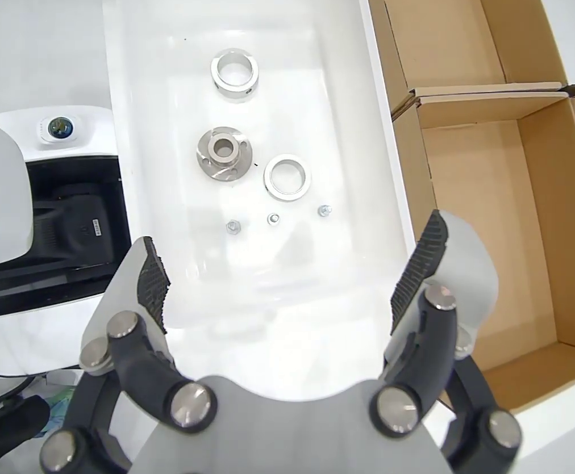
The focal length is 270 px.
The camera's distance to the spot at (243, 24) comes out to 0.29 m.
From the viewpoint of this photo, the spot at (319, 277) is 0.30 m away.
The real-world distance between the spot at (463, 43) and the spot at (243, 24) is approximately 0.29 m.
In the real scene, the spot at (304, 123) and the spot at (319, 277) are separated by 0.17 m, point to point.
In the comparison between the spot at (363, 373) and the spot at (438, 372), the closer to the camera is the spot at (438, 372).
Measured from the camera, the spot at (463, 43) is 0.33 m away.
